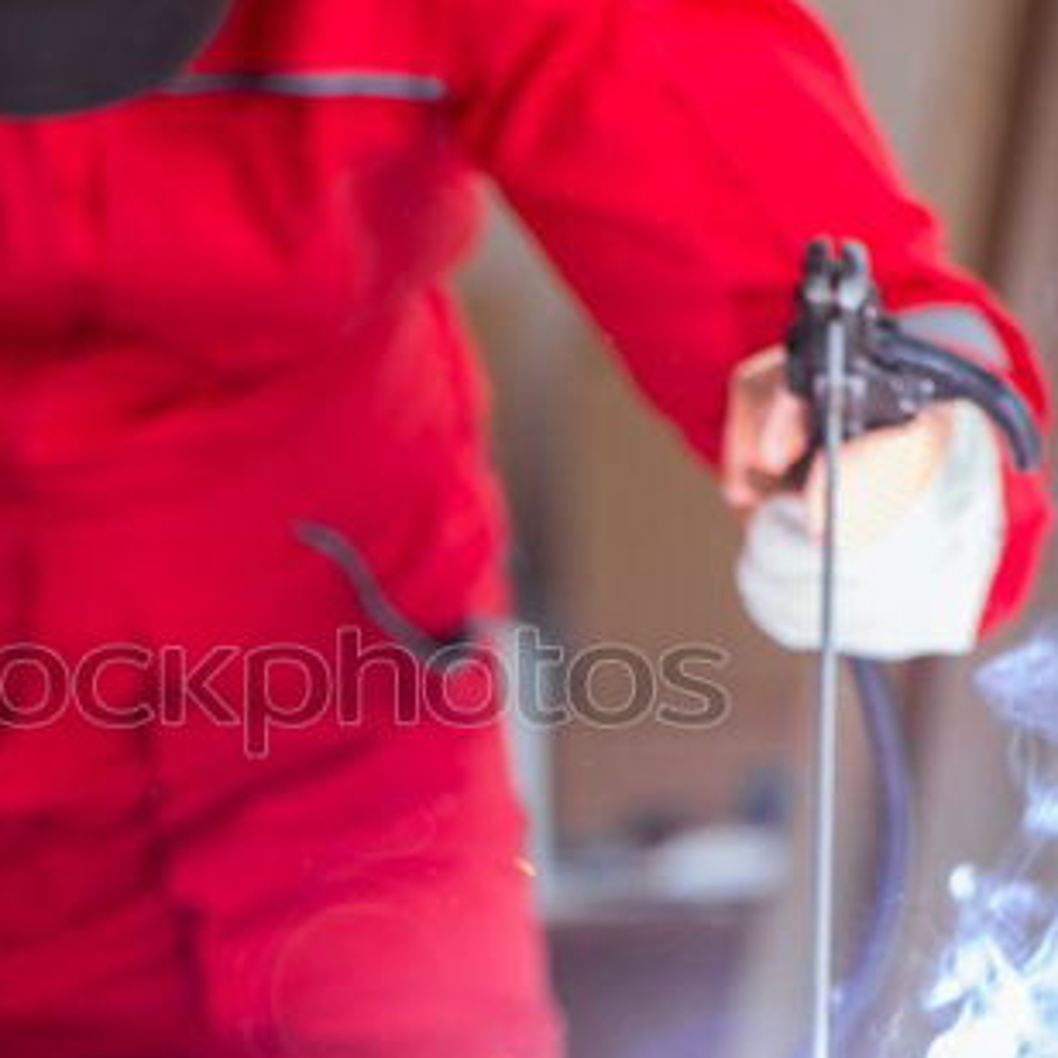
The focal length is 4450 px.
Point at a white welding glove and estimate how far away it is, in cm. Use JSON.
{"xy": [891, 565], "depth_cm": 177.4}
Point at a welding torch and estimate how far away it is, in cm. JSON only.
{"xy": [846, 410], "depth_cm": 159.3}
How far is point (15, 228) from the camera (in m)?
2.06
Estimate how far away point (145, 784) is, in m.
2.20
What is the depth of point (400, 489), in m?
2.29
